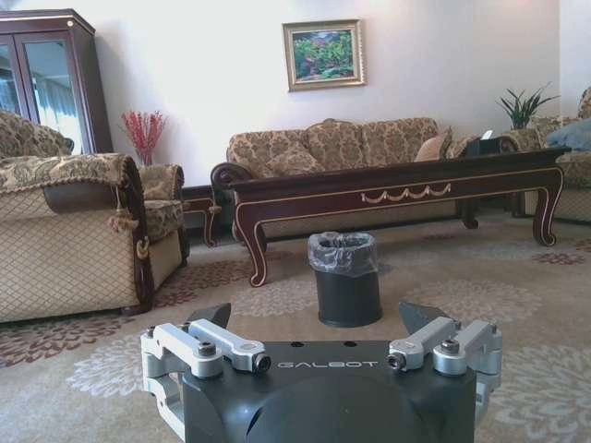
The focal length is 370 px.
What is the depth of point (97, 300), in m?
1.475
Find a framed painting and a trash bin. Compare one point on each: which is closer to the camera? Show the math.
Framed painting: at (323, 50), depth ≈ 367.8 cm
Trash bin: at (343, 258), depth ≈ 115.8 cm
Compare the depths: 115.8 < 367.8
Closer to the camera: trash bin
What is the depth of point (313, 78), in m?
3.711
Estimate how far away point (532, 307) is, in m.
1.186
